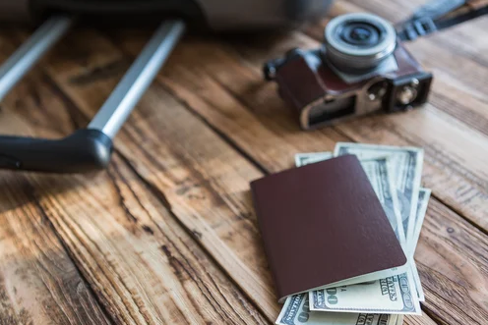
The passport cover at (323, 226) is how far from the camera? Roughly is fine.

It's about 691 mm away.

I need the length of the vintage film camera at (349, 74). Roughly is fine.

It measures roughly 126 mm.

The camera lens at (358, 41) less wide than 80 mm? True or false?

True

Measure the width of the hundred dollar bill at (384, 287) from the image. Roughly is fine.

Around 73 mm across.

